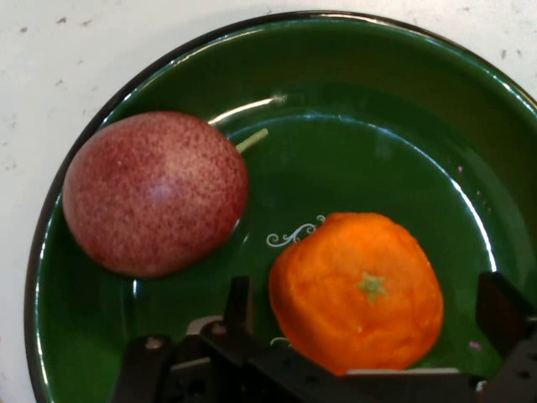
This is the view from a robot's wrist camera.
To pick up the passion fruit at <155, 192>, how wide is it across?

Approximately 6.6 cm.

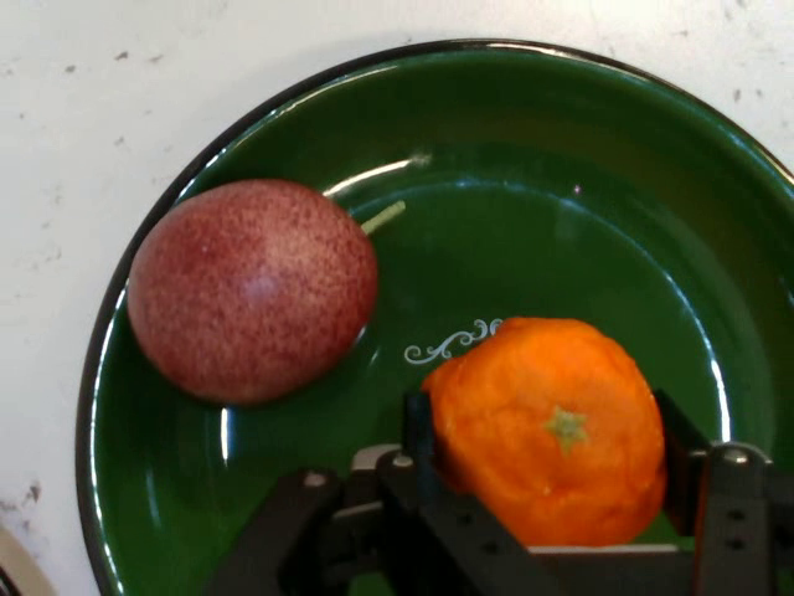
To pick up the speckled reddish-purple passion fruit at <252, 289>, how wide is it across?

Approximately 6.5 cm.

